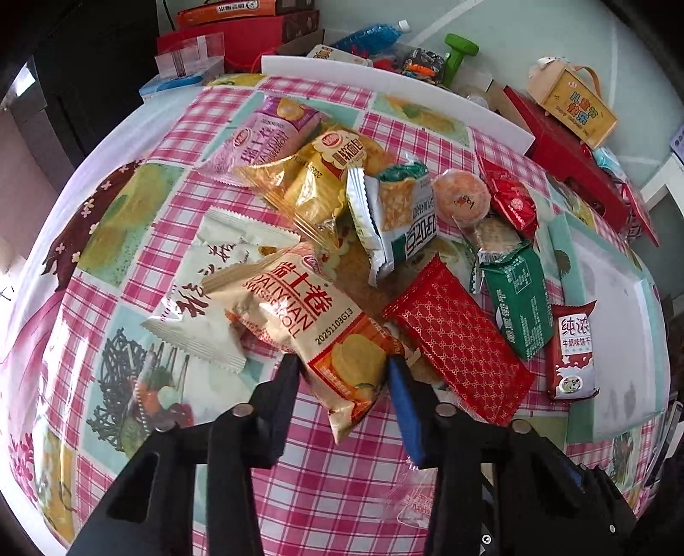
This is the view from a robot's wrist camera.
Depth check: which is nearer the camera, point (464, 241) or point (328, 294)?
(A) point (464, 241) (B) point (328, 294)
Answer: (B) point (328, 294)
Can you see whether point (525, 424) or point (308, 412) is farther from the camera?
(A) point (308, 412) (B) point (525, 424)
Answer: (A) point (308, 412)
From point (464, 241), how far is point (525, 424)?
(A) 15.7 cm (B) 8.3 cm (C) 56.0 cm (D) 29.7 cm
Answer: (A) 15.7 cm
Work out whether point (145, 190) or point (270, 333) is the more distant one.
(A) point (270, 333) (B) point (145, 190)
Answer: (B) point (145, 190)
